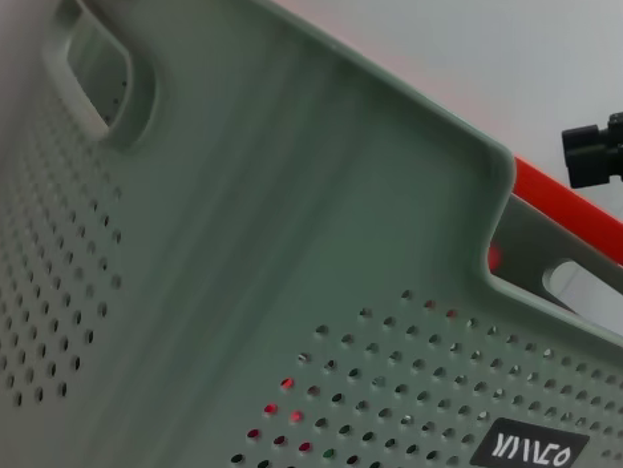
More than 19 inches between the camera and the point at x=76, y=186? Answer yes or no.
no

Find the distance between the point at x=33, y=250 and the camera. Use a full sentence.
The point at x=33, y=250 appears at a camera distance of 12 inches.

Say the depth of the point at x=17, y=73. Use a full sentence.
The camera sees the point at x=17, y=73 at a depth of 16 inches.

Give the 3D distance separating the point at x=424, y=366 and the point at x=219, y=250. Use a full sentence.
A straight line from the point at x=424, y=366 to the point at x=219, y=250 would be 3 inches long.

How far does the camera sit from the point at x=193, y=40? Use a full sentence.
The point at x=193, y=40 has a depth from the camera of 10 inches.

